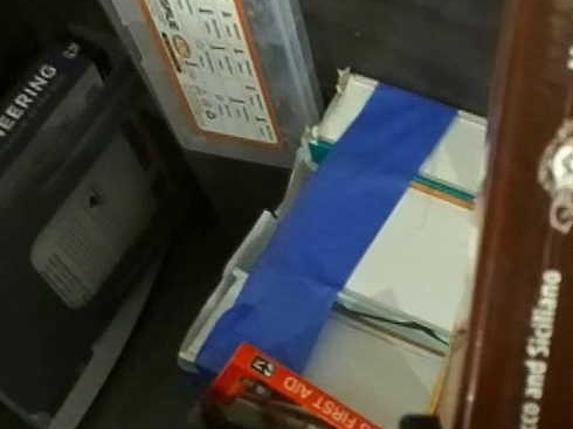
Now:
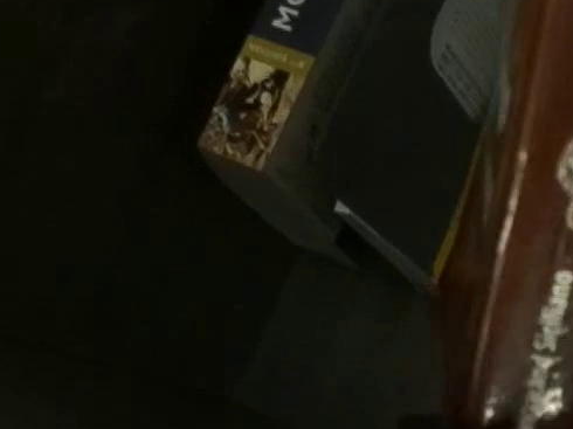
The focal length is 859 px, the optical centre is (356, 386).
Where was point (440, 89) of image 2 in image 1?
[48, 281]
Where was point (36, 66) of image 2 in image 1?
out of view
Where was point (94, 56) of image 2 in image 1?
out of view
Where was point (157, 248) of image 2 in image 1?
out of view
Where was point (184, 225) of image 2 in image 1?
out of view
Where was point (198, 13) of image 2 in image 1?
out of view
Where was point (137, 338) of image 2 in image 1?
out of view
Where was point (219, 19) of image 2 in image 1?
out of view
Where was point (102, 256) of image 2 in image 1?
out of view
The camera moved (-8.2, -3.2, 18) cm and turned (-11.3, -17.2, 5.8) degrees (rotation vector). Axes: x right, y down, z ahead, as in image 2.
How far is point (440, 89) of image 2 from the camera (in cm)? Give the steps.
Same point in image 1: (48, 281)
Lens distortion: small
Corrected for the turn = (48, 281) rotated by (11.3, 17.2, -5.8) degrees = (295, 132)
Disparity in x = 295 - 440 = -145 px
Pixels from centre = 295 - 356 = -61 px
Depth = (focal length * move right - pixels from centre * move ahead) / disparity = (859 * (-8.2) - (-61) * 18) / (-145) = (-7043.8 - (-1098)) / (-145) = -5945.8 / (-145) = 41.0 cm
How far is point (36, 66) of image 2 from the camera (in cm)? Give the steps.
Same point in image 1: out of view, so can't triangulate
Depth: about 33.3 cm
